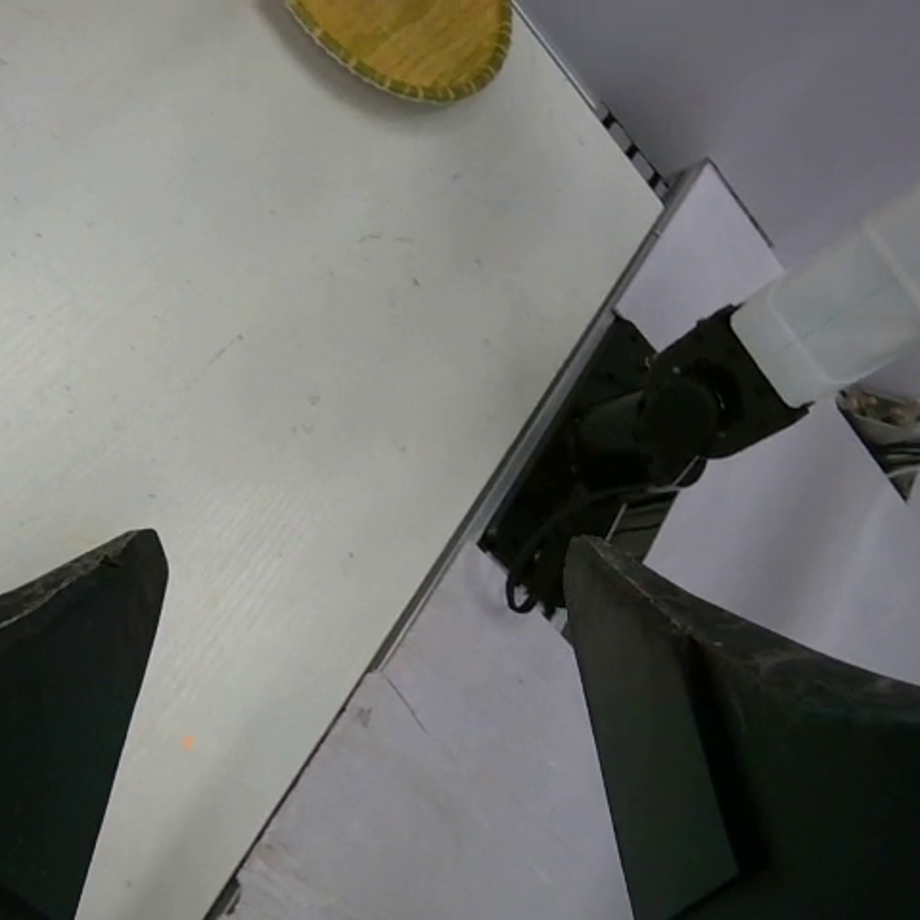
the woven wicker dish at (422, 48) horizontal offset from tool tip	2 cm to the right
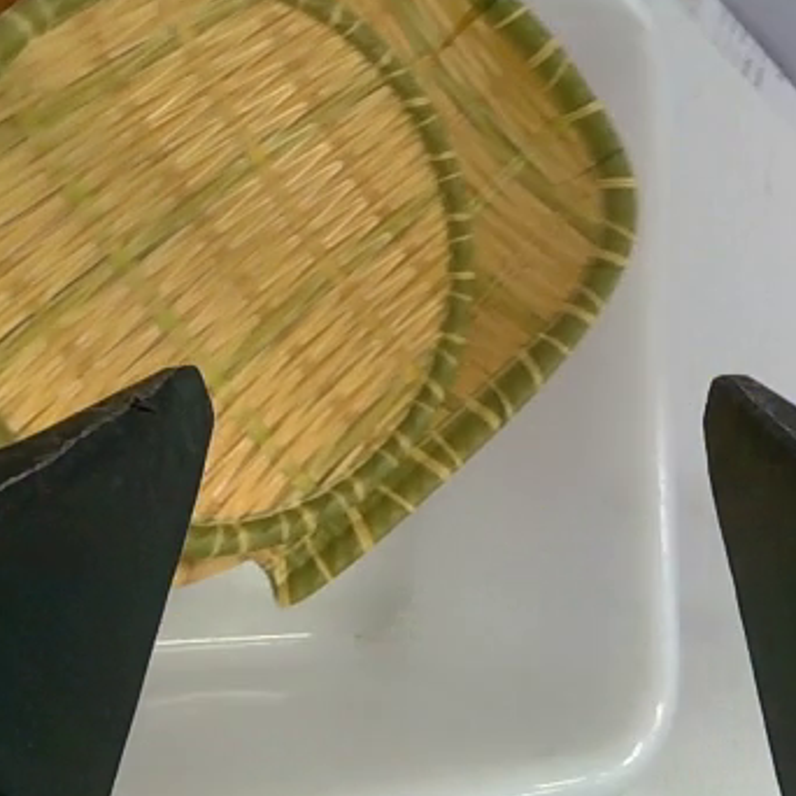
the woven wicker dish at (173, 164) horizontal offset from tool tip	9 cm to the left
